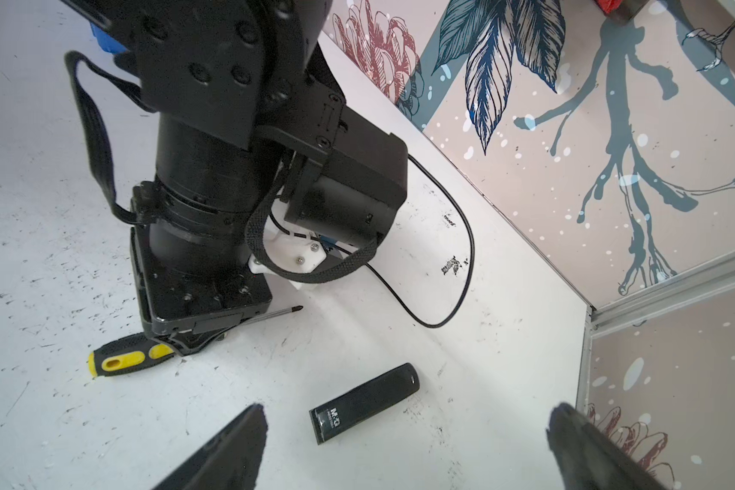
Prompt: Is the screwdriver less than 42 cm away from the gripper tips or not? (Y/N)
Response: Y

